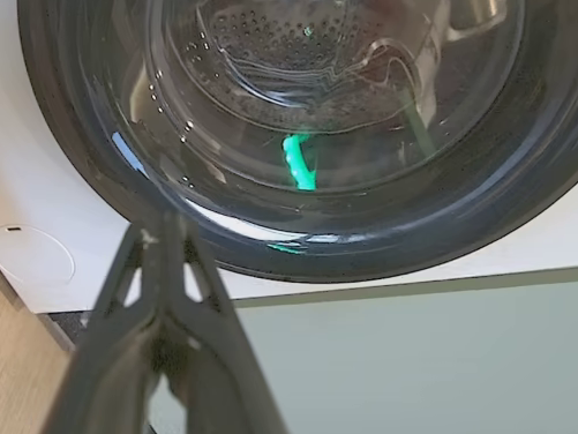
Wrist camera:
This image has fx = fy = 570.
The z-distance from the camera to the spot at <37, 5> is 40.6 cm.
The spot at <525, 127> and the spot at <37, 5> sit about 41.5 cm from each other.
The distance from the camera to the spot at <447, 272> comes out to 66.2 cm.
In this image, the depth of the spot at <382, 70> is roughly 50.8 cm.
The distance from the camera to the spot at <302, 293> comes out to 70.0 cm.
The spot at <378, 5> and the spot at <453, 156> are 15.5 cm apart.
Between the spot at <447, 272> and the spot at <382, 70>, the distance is 25.6 cm.
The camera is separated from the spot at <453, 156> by 54.0 cm.
